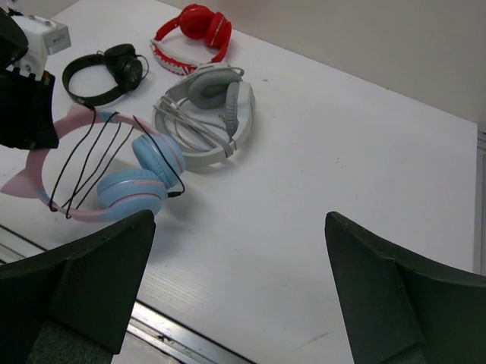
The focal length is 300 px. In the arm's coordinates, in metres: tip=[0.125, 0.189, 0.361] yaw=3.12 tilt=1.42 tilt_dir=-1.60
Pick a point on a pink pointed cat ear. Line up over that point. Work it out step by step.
Pink pointed cat ear: pixel (19, 186)
Spot straight below the gripper: (230, 312)
Offset right in the picture ≈ -0.283 m
Offset up in the picture ≈ 0.129 m
Picture right, in the arm's axes = (cos(yaw), sin(yaw)) = (cos(3.12), sin(3.12)) = (-1.000, 0.022)
Picture up, in the arm's axes = (-sin(yaw), cos(yaw)) = (-0.022, -1.000)
Move = offset right · picture right + offset up · picture up = -0.283 · (-1.000, 0.022) + 0.129 · (-0.022, -1.000) = (0.280, -0.135) m
New position = tip + move = (0.125, 0.189) + (0.280, -0.135) = (0.405, 0.054) m
Length of the move = √(0.280² + (-0.135)²) = 0.311 m
Already lined up (within 0.02 m)? 0.311 ≥ 0.02, so no
